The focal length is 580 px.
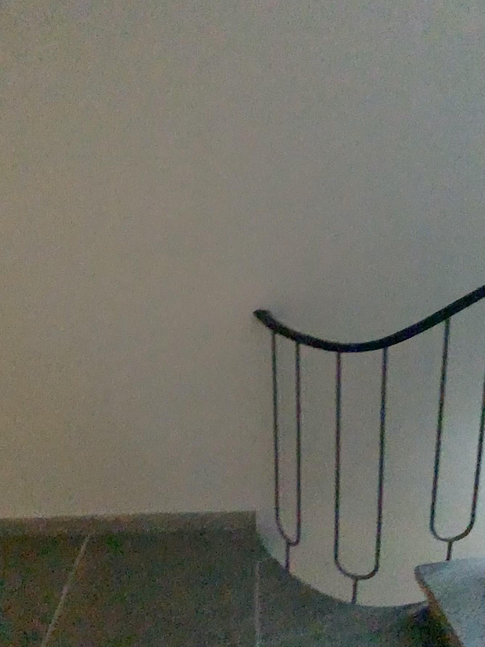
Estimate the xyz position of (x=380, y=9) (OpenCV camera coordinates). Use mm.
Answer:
(430, -978, 1788)

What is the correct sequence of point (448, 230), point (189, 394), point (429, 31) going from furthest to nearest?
point (189, 394) > point (448, 230) > point (429, 31)

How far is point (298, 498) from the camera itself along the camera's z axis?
2307 mm

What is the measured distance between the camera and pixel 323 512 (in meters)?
2.36

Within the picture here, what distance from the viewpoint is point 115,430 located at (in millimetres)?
2250

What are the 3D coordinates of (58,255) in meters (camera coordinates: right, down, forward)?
(-0.65, -0.24, 2.04)

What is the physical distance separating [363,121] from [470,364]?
954 mm

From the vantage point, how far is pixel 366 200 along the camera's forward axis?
6.47 ft

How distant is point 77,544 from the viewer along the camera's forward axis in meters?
2.27

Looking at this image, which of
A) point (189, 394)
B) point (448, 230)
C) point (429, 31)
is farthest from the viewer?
point (189, 394)

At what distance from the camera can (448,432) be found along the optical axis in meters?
2.22

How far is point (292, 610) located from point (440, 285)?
122cm

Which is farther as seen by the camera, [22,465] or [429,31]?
[22,465]

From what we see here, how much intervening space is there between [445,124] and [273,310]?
846 mm

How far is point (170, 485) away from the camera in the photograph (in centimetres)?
232

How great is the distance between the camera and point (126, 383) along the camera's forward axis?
2.19 m

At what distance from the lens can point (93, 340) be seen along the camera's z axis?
214cm

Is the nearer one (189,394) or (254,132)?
(254,132)

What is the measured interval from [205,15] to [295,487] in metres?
1.72

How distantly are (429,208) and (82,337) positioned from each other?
51.7 inches

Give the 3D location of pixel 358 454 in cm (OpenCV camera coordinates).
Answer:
(46, 52, 230)

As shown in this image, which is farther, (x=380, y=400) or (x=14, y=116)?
(x=380, y=400)

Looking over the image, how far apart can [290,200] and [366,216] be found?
270 millimetres
